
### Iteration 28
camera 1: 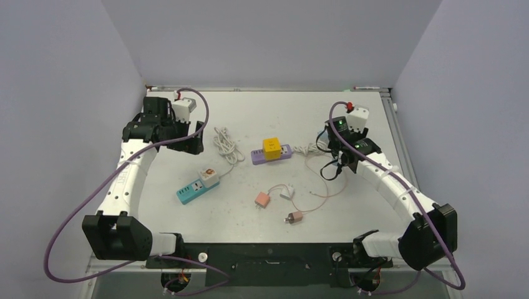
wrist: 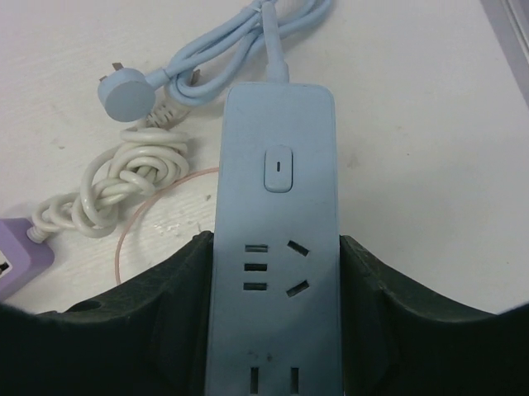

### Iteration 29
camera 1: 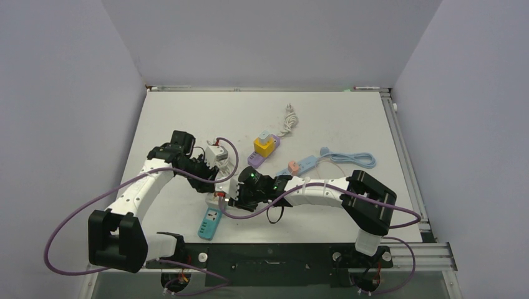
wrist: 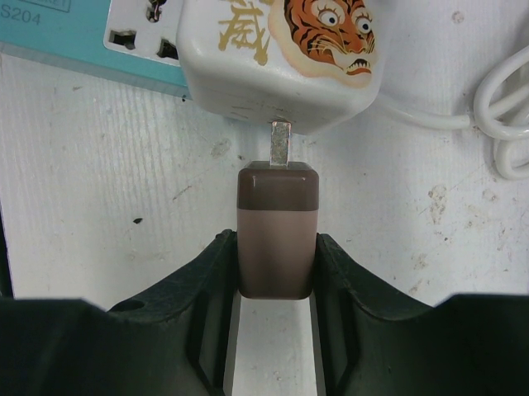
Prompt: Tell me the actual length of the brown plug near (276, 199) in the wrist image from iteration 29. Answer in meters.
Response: around 0.060 meters

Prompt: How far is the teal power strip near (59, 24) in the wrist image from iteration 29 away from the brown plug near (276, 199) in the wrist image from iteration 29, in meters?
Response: around 0.114 meters

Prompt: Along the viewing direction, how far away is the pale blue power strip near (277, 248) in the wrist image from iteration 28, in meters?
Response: around 0.128 meters

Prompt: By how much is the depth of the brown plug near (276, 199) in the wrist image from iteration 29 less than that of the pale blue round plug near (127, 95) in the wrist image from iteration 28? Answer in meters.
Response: 0.143 meters

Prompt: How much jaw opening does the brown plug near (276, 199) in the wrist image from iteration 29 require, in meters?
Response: around 0.026 meters

